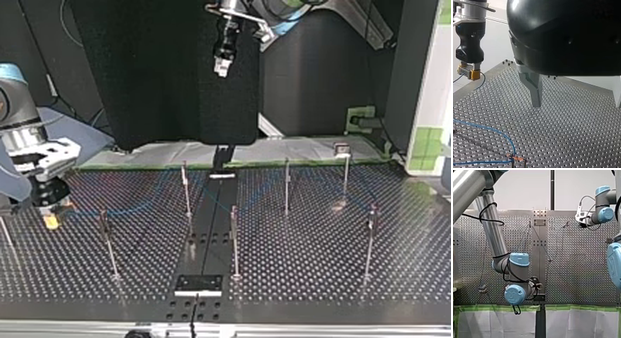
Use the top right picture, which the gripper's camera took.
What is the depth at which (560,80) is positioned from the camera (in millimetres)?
980

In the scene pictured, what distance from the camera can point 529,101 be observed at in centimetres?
82.2

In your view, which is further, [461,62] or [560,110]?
[560,110]

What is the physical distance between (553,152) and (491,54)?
4.146 feet

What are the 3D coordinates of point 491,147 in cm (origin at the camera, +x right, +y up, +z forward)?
(-12.7, -18.1, 62.3)

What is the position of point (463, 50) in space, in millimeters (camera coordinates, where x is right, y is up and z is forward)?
(-202, 92, 622)

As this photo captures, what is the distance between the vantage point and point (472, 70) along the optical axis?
0.642m

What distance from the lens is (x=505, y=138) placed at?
0.656m

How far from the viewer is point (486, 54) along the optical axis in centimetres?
175.8

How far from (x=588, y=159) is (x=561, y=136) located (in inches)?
4.50

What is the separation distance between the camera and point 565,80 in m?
0.988

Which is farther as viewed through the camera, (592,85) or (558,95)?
(592,85)

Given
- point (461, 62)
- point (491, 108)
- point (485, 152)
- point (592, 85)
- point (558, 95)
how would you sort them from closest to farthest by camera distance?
point (485, 152), point (461, 62), point (491, 108), point (558, 95), point (592, 85)

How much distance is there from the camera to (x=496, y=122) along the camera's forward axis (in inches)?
28.00

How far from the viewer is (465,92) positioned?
839 millimetres

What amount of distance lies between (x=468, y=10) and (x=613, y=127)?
1.902 feet

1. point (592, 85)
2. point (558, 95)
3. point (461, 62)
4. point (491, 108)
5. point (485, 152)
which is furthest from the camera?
point (592, 85)

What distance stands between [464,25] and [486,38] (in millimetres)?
1129

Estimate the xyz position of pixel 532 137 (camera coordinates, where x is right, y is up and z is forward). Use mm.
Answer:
(-14, -166, 664)

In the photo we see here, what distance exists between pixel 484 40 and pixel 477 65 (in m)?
1.116

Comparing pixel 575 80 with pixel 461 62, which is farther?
pixel 575 80

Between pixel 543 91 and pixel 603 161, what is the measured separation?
0.387m

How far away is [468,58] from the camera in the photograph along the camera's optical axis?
2.062 ft
